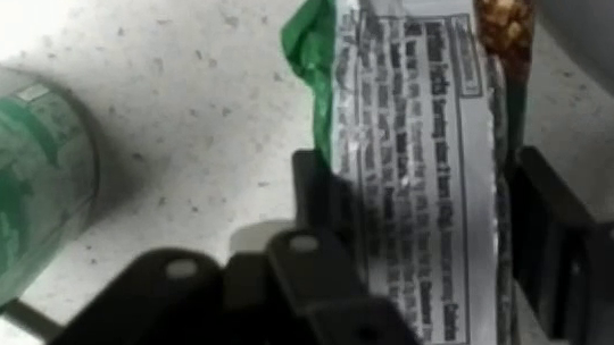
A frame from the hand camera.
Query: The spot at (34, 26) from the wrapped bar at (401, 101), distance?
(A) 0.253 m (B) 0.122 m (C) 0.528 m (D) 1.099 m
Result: B
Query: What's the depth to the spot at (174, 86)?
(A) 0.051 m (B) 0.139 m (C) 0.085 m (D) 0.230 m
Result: D
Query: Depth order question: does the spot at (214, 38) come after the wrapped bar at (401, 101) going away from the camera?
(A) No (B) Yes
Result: B
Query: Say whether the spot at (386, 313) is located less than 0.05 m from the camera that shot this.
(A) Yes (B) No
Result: B
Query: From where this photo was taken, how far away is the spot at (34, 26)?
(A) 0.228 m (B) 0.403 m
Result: A
